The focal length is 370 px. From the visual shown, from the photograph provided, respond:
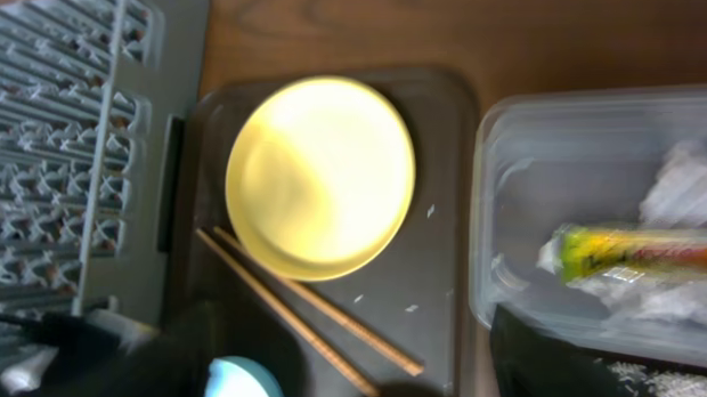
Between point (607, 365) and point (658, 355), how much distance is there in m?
0.032

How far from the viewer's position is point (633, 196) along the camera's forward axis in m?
0.277

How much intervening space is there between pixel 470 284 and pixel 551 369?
0.247 metres

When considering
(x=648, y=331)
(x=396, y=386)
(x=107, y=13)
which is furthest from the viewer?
(x=107, y=13)

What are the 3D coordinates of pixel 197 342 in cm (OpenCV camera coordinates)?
(-3.6, 3.4, 8.6)

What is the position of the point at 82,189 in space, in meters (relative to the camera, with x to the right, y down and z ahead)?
(-0.319, -0.010, 0.427)

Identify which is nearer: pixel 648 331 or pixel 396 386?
pixel 648 331

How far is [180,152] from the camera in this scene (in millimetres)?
402

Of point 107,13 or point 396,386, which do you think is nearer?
point 396,386

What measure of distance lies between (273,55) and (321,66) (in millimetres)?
60

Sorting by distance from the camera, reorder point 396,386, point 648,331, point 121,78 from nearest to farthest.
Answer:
point 648,331 → point 396,386 → point 121,78

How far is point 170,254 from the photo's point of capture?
393 mm

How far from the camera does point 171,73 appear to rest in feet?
1.269

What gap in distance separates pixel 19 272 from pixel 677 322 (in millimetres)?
672

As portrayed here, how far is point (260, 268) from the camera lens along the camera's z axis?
1.199 ft

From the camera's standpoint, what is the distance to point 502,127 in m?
0.217

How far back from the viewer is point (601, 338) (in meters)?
0.271

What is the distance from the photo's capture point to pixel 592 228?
11.09 inches

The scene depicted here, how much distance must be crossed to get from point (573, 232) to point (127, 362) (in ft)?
0.905

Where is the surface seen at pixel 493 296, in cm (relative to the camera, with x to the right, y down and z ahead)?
(11.2, 7.8, 29.7)

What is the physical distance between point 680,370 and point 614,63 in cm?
23.0

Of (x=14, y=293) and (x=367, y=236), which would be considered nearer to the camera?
(x=367, y=236)

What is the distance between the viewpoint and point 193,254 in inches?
15.46
